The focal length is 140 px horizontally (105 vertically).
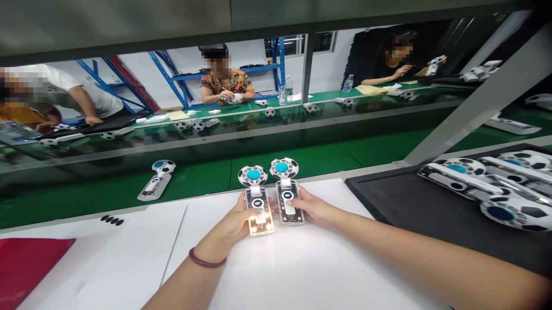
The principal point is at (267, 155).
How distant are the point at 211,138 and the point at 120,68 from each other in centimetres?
341.2

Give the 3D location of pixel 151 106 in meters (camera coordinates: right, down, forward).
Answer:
(-2.569, -1.444, 3.009)

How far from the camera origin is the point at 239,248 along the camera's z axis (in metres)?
0.246

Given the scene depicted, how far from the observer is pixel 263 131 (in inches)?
29.00

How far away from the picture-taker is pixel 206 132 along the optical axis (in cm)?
80.1

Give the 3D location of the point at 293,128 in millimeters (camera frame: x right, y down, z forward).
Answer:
(145, -201, 745)

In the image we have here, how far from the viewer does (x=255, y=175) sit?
28.5 cm

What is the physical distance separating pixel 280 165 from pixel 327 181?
166 mm

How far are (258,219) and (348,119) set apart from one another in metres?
0.749

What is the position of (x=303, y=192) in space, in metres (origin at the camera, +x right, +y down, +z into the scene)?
(0.076, 0.102, 0.285)

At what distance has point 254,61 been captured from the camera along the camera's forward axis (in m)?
2.461

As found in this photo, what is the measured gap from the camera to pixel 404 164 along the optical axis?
0.395 m

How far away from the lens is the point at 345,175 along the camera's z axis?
37.7 centimetres

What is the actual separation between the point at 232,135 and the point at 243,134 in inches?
2.23

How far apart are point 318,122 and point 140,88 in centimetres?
372.1

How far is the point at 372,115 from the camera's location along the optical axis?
2.398 ft

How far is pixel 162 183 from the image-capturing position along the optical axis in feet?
1.354
